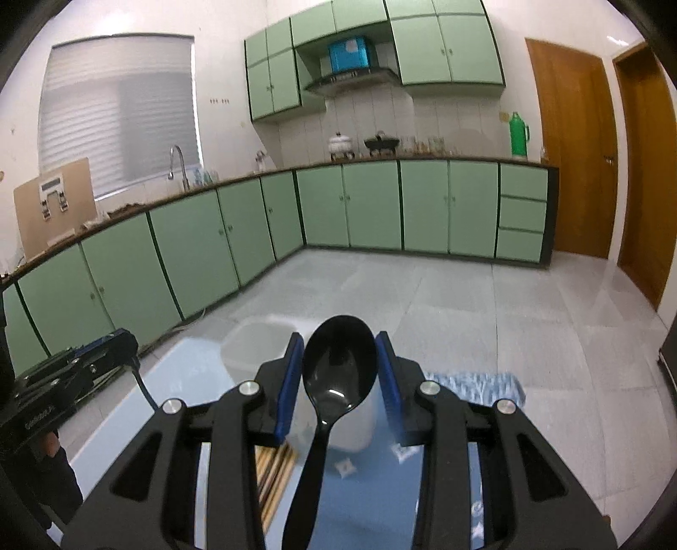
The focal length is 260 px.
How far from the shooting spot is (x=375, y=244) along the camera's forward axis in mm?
2095

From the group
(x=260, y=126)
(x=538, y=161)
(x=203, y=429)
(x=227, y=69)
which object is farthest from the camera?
(x=260, y=126)

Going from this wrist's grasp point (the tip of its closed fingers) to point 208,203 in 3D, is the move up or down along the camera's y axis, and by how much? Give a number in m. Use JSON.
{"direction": "up", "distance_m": 0.485}

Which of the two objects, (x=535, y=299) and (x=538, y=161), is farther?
(x=538, y=161)

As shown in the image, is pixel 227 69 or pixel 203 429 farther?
pixel 227 69

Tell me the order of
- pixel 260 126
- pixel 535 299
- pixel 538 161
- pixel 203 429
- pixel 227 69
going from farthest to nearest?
pixel 260 126 → pixel 227 69 → pixel 538 161 → pixel 535 299 → pixel 203 429

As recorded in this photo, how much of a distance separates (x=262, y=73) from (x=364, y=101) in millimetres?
1058

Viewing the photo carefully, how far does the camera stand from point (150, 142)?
1.38 m

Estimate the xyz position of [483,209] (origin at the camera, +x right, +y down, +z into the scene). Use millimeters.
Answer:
(994, -466, 1560)

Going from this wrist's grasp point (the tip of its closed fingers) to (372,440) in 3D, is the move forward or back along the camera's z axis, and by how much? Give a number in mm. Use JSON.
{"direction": "forward", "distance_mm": 114}

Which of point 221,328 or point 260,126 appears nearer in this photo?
point 221,328

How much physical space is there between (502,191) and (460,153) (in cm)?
68.1

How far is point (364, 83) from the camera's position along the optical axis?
5.880 ft

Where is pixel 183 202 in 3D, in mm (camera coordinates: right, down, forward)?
(-902, -428, 1262)

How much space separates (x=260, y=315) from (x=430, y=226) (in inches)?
52.04

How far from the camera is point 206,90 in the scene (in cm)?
165.0

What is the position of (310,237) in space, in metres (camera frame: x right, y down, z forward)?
(-0.268, -0.354, 2.365)

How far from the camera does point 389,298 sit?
1.49m

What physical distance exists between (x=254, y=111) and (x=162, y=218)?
1.65 metres

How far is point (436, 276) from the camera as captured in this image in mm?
1649

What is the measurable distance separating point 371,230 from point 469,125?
4.272 feet

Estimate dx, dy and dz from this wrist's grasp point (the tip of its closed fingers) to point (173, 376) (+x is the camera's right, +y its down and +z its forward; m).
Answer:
(-0.281, 0.132, 0.218)

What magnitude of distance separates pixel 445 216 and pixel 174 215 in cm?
176.9

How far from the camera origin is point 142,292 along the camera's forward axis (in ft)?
3.64

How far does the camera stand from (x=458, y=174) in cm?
153.9

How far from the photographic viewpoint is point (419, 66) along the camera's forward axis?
1.34 metres

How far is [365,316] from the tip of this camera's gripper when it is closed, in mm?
1239
